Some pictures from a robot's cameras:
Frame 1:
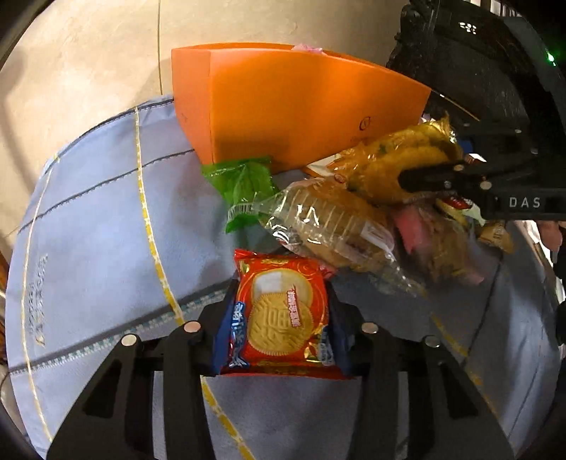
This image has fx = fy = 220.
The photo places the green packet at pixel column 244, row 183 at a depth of 13.8 cm.
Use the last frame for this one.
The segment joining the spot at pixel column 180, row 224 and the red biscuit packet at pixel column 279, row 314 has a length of 10.2 cm.
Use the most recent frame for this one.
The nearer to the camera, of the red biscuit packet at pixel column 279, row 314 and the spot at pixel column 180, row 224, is the red biscuit packet at pixel column 279, row 314.
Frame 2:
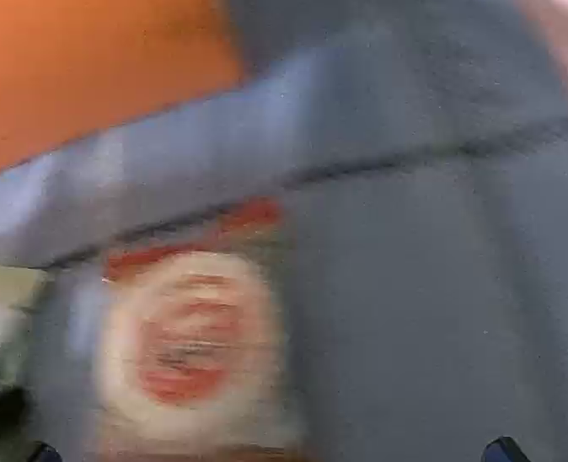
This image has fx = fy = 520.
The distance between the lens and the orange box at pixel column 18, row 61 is 20.5 cm.
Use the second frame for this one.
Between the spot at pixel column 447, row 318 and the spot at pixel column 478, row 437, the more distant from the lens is the spot at pixel column 447, row 318.
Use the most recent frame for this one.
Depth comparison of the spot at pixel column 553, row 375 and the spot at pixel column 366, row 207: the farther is the spot at pixel column 366, row 207.
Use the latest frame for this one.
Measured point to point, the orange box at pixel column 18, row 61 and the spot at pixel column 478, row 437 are 23.7 cm apart.
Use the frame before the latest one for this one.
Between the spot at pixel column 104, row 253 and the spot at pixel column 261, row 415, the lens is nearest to the spot at pixel column 261, row 415.
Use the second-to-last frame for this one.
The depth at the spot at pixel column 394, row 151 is 13.1 cm.
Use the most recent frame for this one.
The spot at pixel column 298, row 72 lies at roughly 24.2 cm from the camera.
